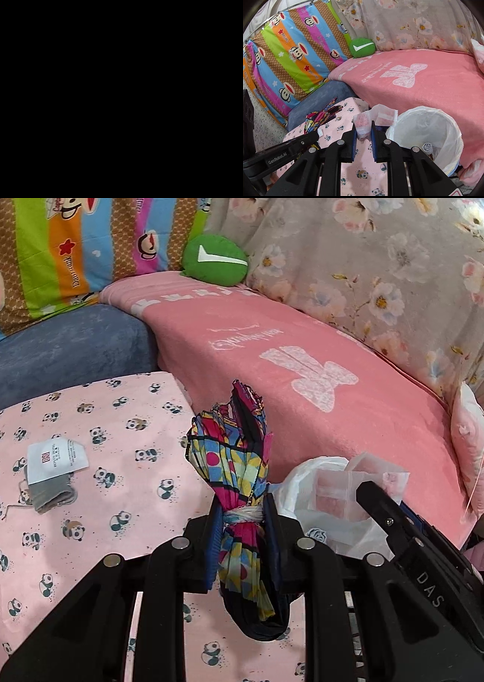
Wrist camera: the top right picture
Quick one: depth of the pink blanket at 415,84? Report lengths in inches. around 14.1 inches
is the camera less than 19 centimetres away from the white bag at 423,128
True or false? false
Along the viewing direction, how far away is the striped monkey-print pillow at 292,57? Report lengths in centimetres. around 69.5 centimetres
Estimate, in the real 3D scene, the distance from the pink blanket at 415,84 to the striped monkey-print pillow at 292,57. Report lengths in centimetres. around 111.3 centimetres
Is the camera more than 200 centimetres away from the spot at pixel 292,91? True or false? false
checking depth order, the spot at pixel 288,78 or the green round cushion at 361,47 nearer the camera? the spot at pixel 288,78
